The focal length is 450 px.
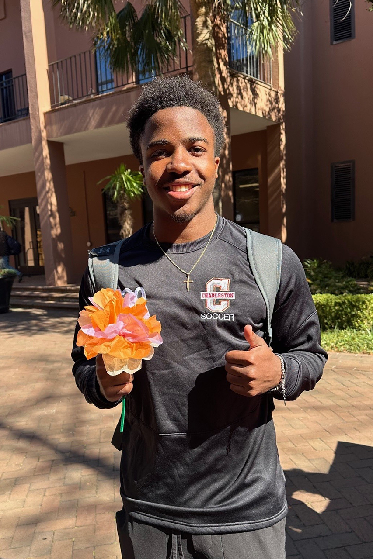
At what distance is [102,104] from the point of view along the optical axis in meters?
10.9

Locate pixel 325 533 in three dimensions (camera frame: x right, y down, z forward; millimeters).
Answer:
(886, 1613, 2887)

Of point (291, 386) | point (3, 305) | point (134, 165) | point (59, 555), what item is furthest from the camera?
point (134, 165)

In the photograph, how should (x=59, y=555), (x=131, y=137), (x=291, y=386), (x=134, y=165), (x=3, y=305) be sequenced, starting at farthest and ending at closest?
(x=134, y=165) → (x=3, y=305) → (x=59, y=555) → (x=131, y=137) → (x=291, y=386)

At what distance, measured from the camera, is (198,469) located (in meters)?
1.38

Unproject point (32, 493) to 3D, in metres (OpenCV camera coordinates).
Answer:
(-1.17, 1.63, 3.47)

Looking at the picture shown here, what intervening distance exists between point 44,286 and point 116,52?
6869 mm

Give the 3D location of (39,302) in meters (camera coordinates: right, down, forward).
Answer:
(-3.99, 0.63, 12.30)

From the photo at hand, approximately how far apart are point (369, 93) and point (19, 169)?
12.1 meters

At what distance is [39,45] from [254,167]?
21.4ft

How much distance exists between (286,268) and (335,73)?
41.3 ft

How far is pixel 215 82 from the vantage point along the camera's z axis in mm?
7027

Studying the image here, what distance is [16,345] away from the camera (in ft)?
27.2

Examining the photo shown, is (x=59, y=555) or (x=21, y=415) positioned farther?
(x=21, y=415)

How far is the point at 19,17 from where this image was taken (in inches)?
610

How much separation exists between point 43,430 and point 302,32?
479 inches

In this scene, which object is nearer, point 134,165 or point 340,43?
point 340,43

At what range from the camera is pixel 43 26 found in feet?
39.3

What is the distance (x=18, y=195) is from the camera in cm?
1812

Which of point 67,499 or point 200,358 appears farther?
point 67,499

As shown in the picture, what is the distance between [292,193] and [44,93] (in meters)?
7.17

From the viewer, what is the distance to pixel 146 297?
1.42 m

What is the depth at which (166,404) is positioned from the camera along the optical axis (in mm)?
1390
